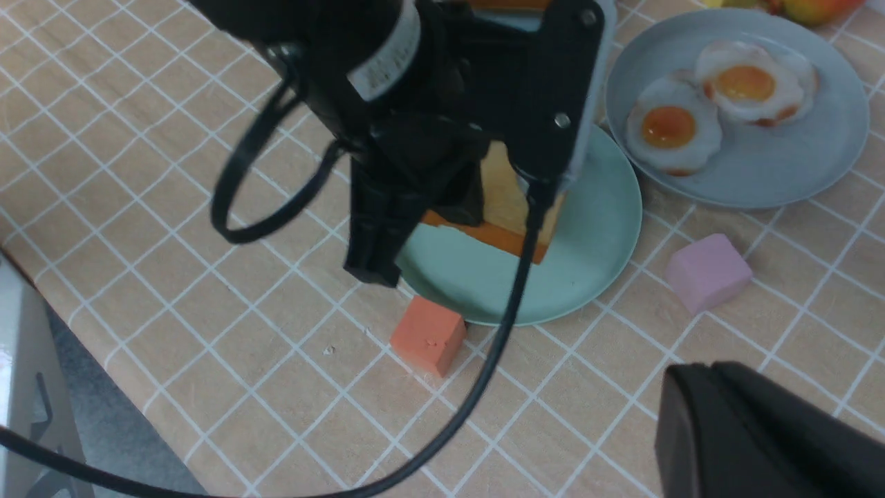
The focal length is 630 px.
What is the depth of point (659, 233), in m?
0.448
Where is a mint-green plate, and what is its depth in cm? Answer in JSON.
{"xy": [459, 272], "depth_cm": 44.7}
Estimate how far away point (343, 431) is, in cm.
40.7
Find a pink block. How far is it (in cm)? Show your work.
Pixel: (708, 274)
Opposite edges: (677, 295), (736, 251)
Apparent span = √((736 - 677)² + (295 - 251)²) = 74 px
Physical span ≈ 4.6 cm
Distance = focal length × physical span / apparent span = 630 × 4.6 / 74 = 39.2 cm
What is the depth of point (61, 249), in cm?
49.1
